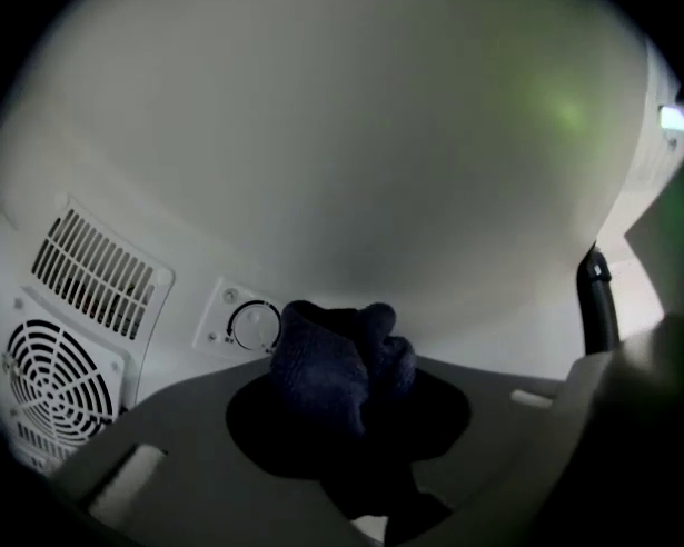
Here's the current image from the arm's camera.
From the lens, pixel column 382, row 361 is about 0.077 m away.
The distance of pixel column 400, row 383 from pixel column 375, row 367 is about 0.014 m.
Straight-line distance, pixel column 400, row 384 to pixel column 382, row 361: 0.014 m.
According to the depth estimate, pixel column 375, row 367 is 0.077 m from the camera.
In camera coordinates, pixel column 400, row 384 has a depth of 0.070 m.
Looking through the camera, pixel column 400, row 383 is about 0.070 m away.
